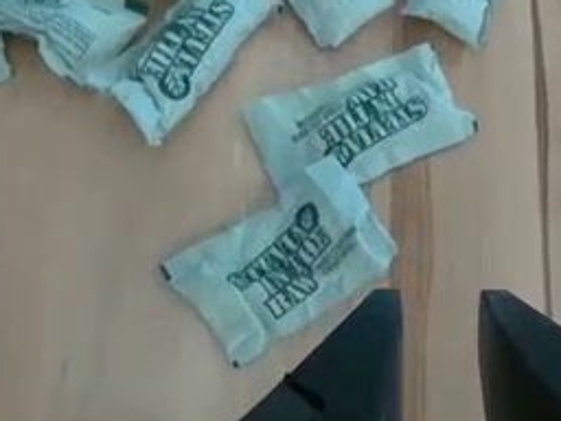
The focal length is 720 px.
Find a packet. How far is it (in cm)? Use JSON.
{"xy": [264, 277], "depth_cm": 18.1}
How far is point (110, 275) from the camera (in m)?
0.178
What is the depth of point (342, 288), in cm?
18.4
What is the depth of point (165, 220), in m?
0.184
